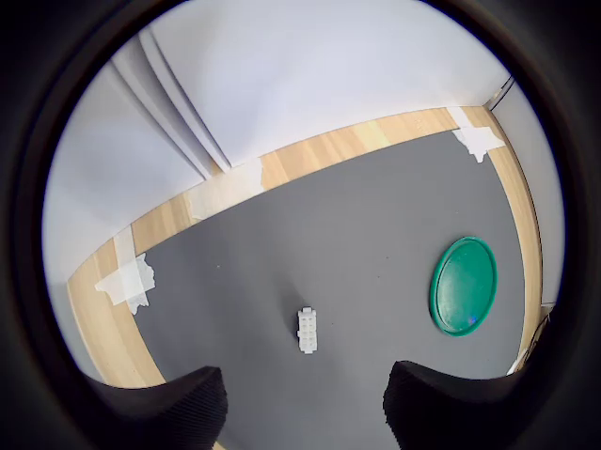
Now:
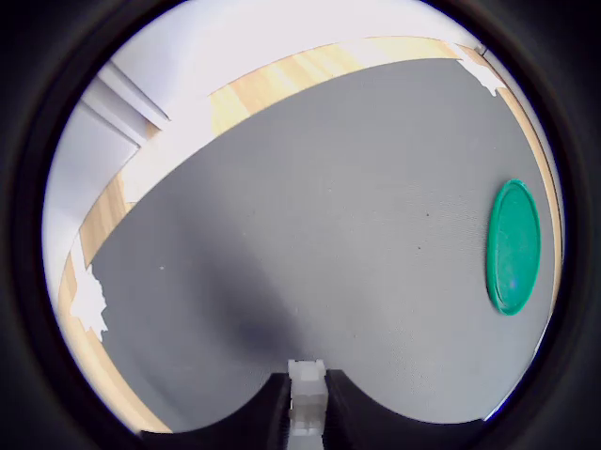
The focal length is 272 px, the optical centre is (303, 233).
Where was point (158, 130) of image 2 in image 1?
[222, 172]
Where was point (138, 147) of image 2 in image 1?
[204, 180]
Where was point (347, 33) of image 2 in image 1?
[362, 116]
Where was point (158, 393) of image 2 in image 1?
[183, 358]
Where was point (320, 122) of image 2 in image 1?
[331, 193]
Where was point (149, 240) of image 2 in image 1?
[210, 248]
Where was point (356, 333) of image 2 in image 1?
[334, 322]
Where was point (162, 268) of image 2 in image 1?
[218, 267]
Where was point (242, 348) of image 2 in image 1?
[263, 322]
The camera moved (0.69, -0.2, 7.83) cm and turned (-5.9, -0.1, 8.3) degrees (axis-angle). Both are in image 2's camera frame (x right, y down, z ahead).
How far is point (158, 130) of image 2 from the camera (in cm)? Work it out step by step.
Same point in image 1: (222, 172)
Lens distortion: too large to triangulate
Depth by eye ≈ 10.6 cm
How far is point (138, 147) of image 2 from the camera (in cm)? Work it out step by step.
Same point in image 1: (204, 180)
Lens distortion: too large to triangulate
Depth by eye ≈ 10.5 cm
